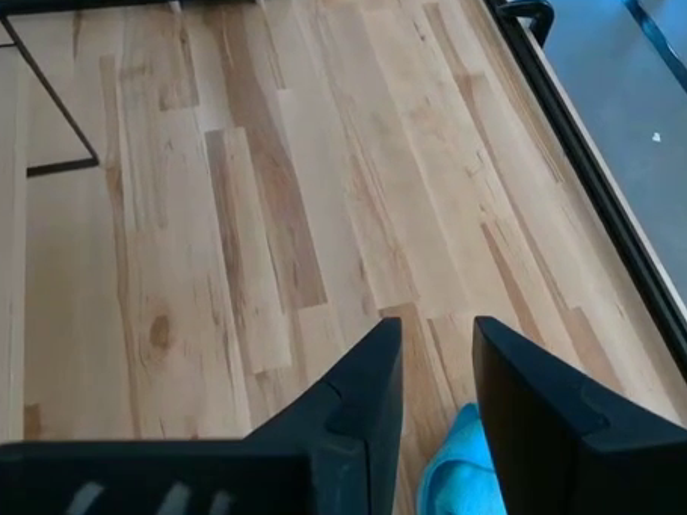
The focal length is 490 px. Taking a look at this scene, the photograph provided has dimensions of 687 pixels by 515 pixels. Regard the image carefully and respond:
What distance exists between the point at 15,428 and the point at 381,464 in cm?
29.5

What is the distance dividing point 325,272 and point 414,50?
0.339m

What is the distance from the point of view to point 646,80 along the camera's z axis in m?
1.848

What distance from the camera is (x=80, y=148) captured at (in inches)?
21.79

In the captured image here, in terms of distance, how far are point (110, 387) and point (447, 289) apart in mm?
318

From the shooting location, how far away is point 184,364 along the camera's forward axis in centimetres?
45.4

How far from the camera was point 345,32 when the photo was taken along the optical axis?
2.124 ft

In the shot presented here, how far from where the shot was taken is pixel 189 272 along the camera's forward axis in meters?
0.493

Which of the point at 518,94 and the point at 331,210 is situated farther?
the point at 518,94

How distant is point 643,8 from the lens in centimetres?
204.8

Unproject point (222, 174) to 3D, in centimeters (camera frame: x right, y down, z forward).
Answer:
(-12.8, -8.9, 54.4)

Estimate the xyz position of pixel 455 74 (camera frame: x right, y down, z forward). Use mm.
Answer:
(145, -237, 621)

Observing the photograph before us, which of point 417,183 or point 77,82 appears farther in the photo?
point 77,82

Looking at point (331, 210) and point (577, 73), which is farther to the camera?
point (577, 73)

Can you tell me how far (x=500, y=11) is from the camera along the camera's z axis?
65.4cm

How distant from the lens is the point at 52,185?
533 millimetres

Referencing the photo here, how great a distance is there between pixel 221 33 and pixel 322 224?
0.305 meters

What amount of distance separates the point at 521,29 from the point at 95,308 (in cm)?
61.3

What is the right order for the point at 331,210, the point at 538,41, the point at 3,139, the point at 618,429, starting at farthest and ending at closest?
the point at 538,41
the point at 331,210
the point at 3,139
the point at 618,429

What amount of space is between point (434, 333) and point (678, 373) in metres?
0.250

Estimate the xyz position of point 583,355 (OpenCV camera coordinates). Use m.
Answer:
(0.237, 0.097, 0.463)

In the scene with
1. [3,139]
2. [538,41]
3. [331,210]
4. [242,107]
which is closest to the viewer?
[3,139]

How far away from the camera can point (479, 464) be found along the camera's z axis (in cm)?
37.9
